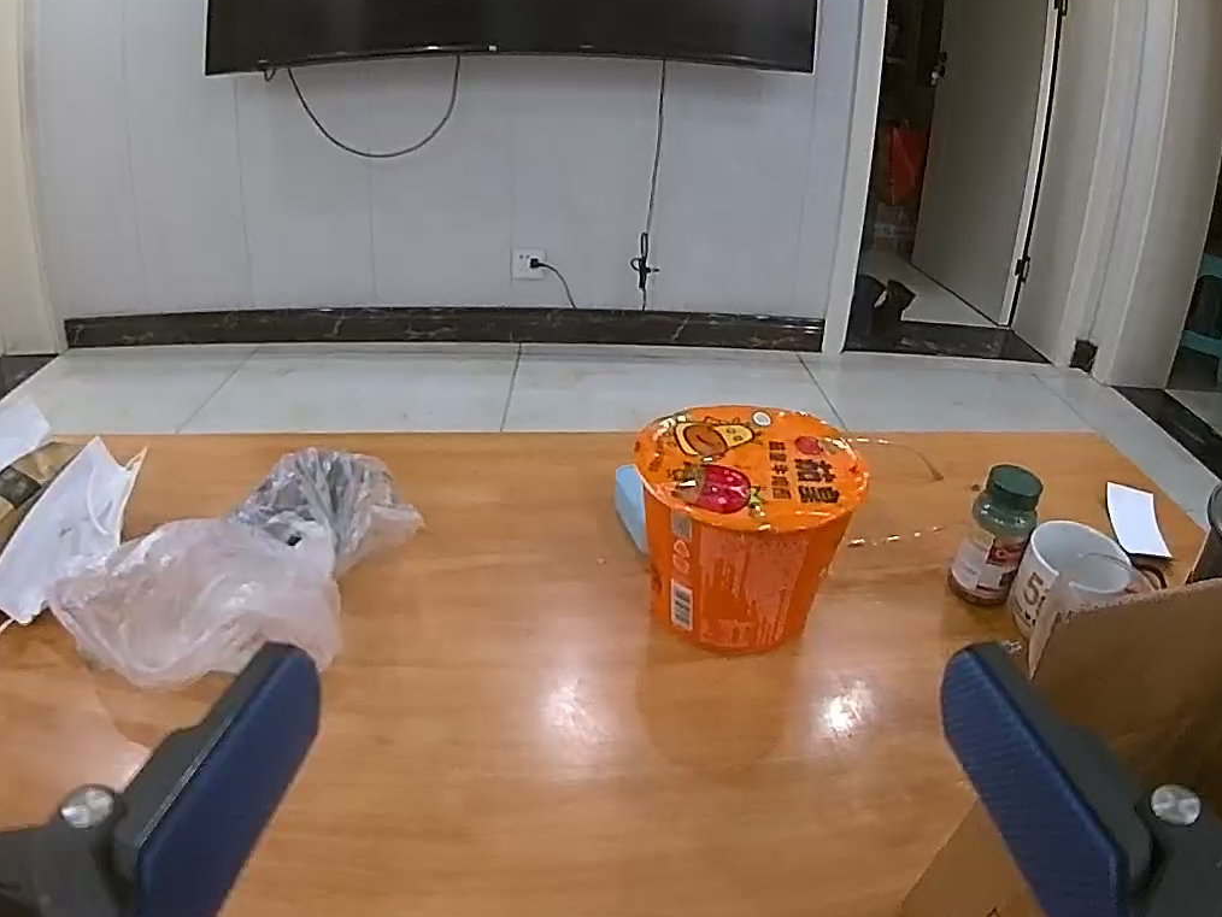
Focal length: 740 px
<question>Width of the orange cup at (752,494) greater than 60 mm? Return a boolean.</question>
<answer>True</answer>
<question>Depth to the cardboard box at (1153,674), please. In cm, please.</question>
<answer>I'd say 22.0 cm.</answer>
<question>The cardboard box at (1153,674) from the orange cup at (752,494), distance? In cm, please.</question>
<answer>I get 23.6 cm.</answer>
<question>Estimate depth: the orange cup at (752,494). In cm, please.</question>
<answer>Around 40.6 cm.</answer>
